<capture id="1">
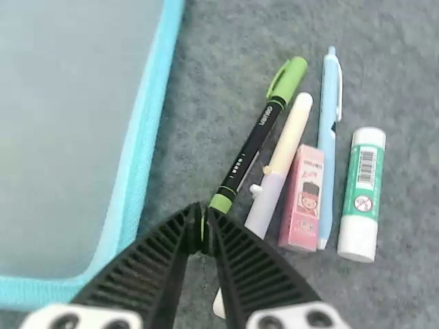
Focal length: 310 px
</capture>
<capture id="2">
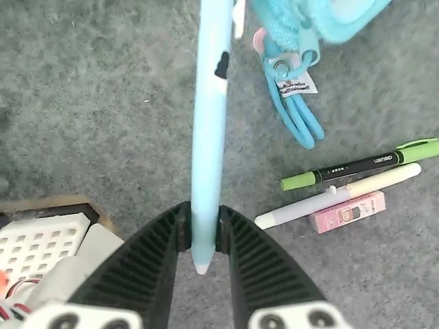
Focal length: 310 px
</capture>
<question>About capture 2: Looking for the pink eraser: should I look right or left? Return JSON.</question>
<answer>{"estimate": "right"}</answer>
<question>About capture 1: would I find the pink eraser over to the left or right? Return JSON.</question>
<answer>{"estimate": "right"}</answer>
